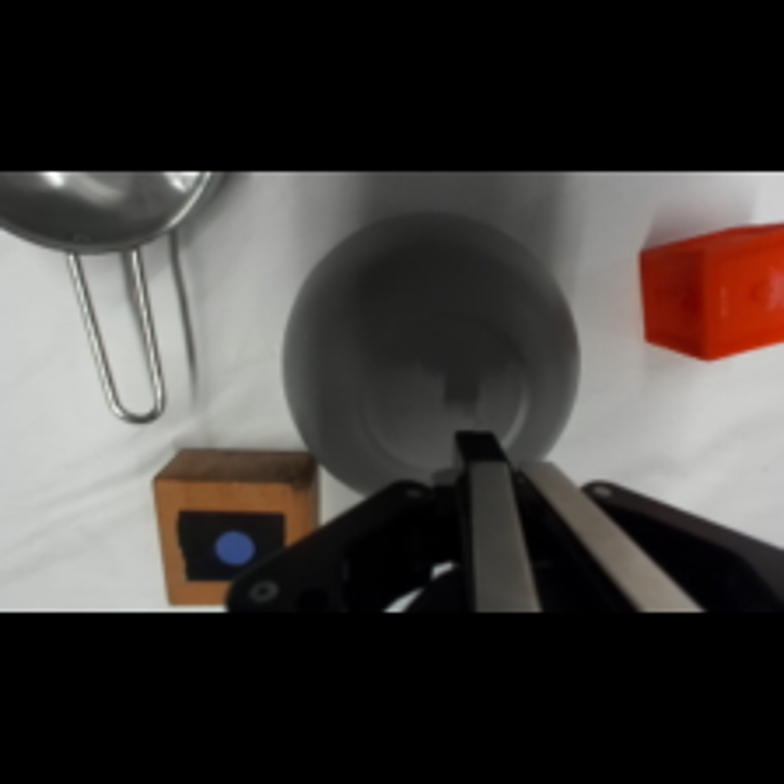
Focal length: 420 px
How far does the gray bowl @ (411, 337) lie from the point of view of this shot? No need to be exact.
20 cm.
